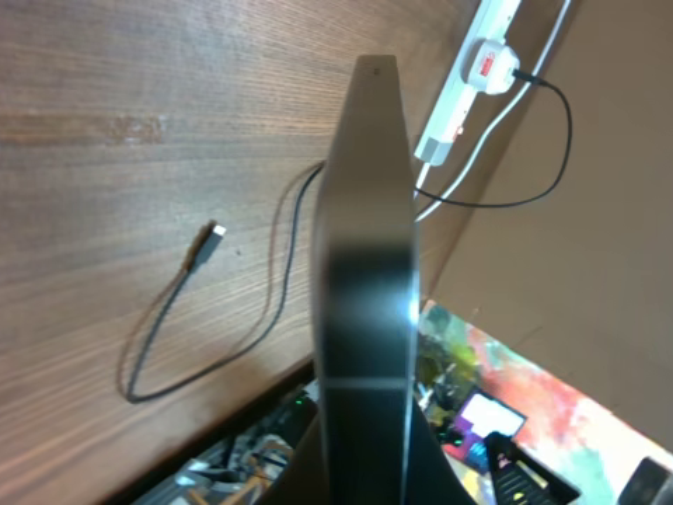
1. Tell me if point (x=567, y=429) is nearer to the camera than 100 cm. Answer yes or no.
no
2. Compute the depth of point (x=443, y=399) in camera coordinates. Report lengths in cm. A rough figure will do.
245 cm
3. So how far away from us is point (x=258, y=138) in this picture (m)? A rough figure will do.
0.32 m
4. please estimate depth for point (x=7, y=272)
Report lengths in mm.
236 mm
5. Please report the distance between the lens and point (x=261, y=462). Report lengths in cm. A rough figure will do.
55 cm
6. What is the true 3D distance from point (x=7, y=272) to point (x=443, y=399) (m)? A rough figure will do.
2.46 m
